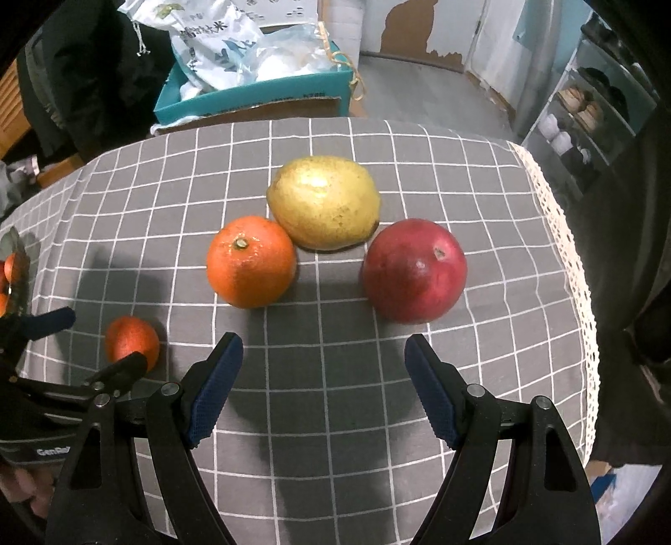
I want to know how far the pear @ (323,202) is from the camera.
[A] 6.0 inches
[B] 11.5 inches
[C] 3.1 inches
[A]
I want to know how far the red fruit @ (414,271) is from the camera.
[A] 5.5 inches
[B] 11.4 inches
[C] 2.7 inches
[A]
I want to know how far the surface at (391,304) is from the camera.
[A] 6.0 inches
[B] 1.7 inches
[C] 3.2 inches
[A]
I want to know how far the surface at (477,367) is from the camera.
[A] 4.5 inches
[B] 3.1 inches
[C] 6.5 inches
[C]
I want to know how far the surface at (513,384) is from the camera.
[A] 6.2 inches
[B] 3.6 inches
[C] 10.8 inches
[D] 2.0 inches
[A]
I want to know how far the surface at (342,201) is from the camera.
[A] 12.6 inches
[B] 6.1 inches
[B]
